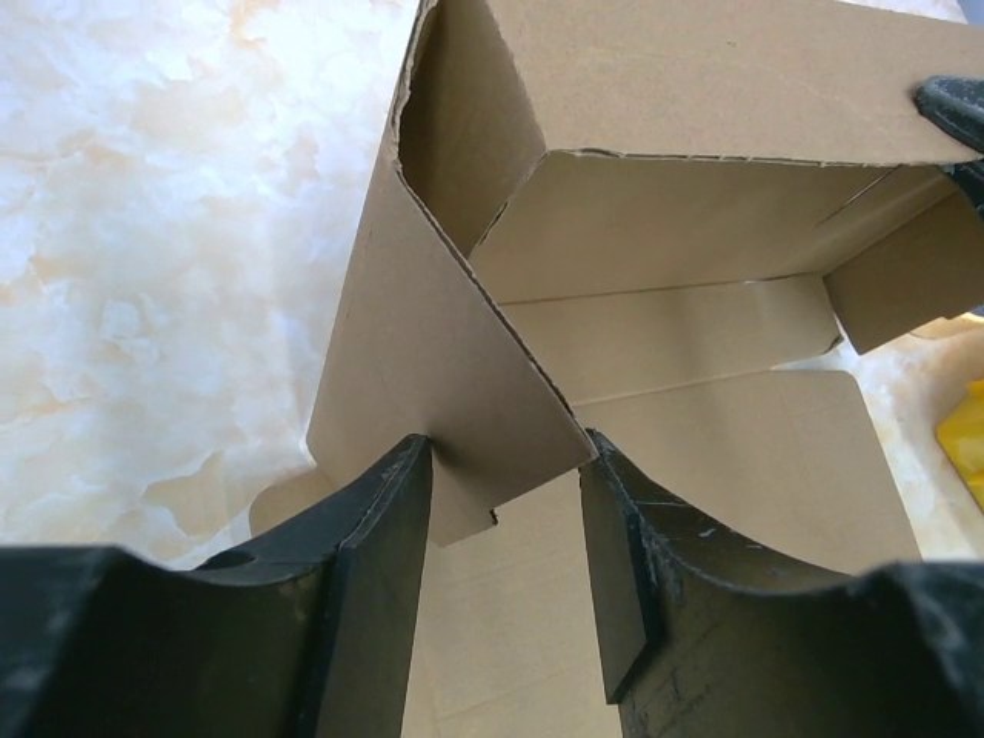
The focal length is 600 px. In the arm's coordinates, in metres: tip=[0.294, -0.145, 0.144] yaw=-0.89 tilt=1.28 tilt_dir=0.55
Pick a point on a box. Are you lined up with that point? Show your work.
Box: at (704, 129)
Spot straight below the gripper: (503, 447)
Error right in the image ≈ 0.023 m
Error up in the image ≈ 0.056 m
Image right, in the arm's axes = (cos(yaw), sin(yaw)) = (cos(-0.89), sin(-0.89)) = (0.629, -0.777)
Image up, in the arm's axes = (-sin(yaw), cos(yaw)) = (0.777, 0.629)
Move = error right * image right + error up * image up = 0.023 * (0.629, -0.777) + 0.056 * (0.777, 0.629) = (0.058, 0.017) m
Goal = tip + move = (0.294, -0.145) + (0.058, 0.017) = (0.352, -0.128) m
Length of the move = sqrt(0.058^2 + 0.017^2) = 0.060 m
Lined up (within 0.02 m)? 0.060 >= 0.02, so no
